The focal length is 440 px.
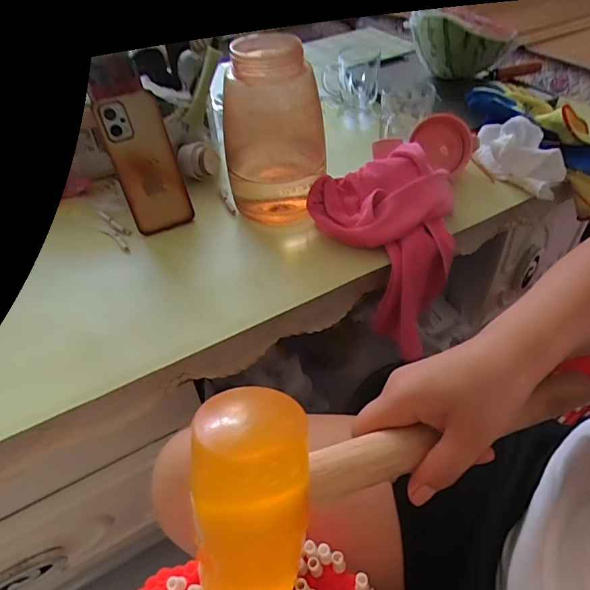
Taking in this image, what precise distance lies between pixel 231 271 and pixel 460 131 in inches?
14.30

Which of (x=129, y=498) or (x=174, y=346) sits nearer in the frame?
(x=174, y=346)

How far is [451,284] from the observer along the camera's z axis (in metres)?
0.855

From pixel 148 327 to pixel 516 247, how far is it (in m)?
0.594

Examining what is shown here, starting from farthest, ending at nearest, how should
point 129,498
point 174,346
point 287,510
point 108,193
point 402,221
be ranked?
point 108,193 → point 129,498 → point 402,221 → point 174,346 → point 287,510

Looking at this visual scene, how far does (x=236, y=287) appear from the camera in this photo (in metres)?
0.511

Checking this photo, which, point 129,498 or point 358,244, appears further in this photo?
point 129,498

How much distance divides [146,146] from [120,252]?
0.135 m

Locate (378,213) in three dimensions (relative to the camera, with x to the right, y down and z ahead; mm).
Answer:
(96, -94, 505)

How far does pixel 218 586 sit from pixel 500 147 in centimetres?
62.3

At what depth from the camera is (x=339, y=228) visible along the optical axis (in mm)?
528

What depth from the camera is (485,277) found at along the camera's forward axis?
2.731 ft

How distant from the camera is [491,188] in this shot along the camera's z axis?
2.023 ft

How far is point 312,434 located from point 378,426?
11.6 centimetres

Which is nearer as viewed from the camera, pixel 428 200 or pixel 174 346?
pixel 174 346

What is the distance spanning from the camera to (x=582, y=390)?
33.8cm

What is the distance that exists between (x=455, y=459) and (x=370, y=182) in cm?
35.5

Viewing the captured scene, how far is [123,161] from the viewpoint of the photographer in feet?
1.771

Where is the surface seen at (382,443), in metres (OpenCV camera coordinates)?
(0.054, 0.091, 0.268)

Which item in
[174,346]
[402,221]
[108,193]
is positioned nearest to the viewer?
[174,346]

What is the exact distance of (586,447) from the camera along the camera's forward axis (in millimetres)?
341

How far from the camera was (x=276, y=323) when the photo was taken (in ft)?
1.548

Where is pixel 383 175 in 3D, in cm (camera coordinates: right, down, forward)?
(10.6, -14.4, 52.8)
